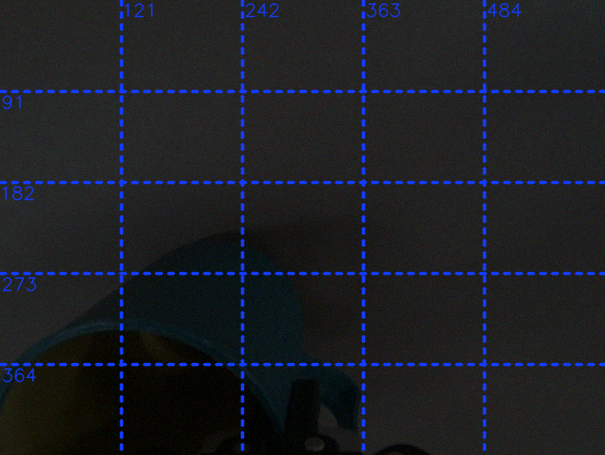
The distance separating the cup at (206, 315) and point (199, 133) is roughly 0.096 m.
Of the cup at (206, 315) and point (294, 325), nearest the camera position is the cup at (206, 315).
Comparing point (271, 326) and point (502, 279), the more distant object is point (502, 279).
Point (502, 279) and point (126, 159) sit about 0.172 m from each other.
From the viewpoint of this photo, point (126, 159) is 0.218 m away.
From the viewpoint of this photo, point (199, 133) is 0.211 m away.
